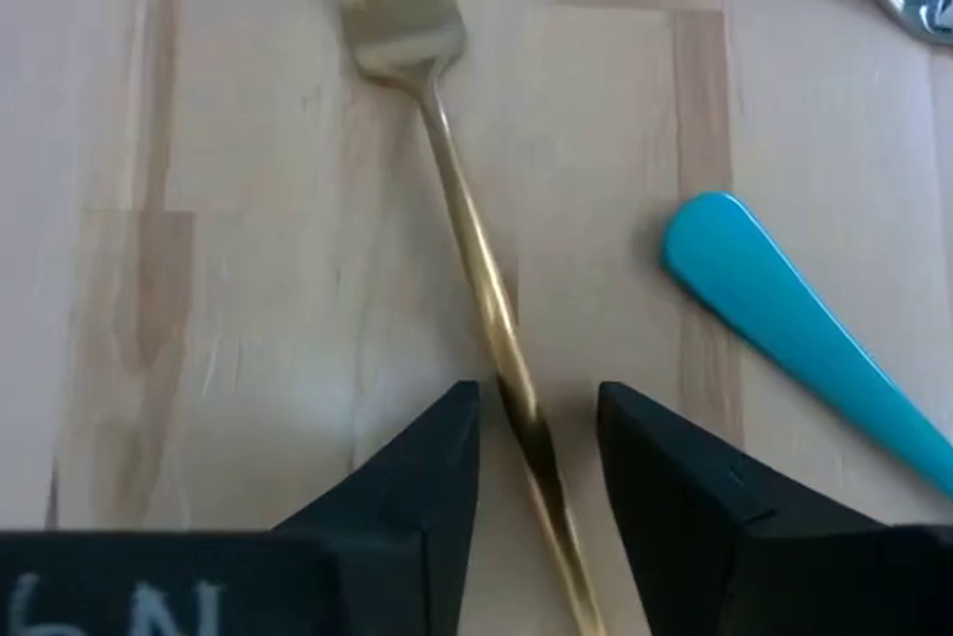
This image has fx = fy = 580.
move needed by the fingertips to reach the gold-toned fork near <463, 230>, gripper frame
Left by 1.6 cm, up by 3.4 cm, forward by 0.4 cm.
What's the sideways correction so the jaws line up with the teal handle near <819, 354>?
Right by 4.6 cm.
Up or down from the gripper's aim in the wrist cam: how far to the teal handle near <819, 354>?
Up by 1.5 cm.
